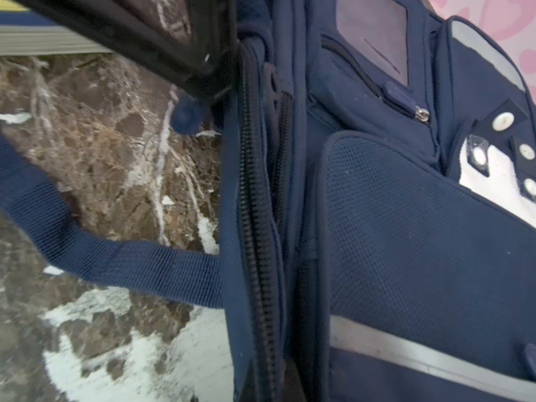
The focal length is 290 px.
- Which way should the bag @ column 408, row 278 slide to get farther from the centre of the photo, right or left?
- right
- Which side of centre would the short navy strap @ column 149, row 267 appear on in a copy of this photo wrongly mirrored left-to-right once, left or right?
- right
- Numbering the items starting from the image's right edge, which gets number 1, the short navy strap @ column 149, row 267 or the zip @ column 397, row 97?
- the zip
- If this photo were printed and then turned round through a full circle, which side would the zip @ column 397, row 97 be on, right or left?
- right
